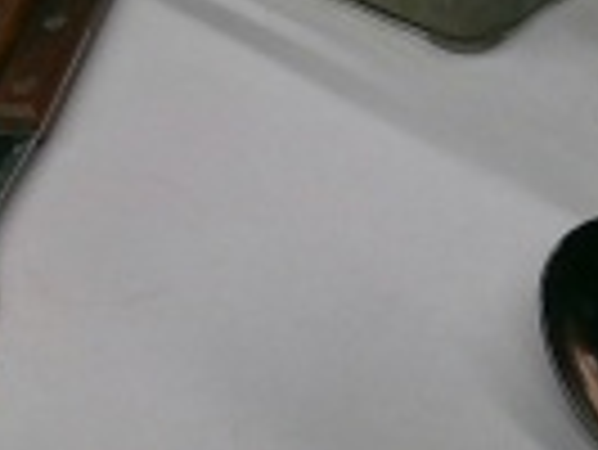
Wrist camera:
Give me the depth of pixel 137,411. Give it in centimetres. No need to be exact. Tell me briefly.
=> About 17cm from the camera.
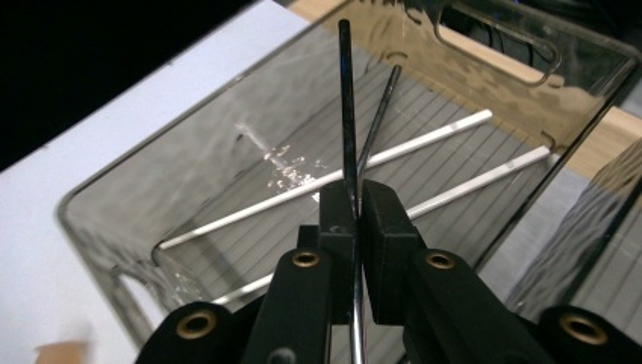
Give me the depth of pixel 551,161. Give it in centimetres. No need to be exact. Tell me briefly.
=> About 22cm from the camera.
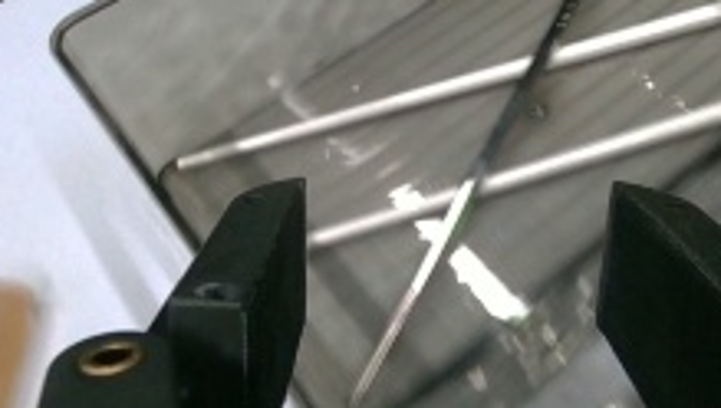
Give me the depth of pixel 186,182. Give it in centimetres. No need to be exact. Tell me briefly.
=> About 27cm from the camera.
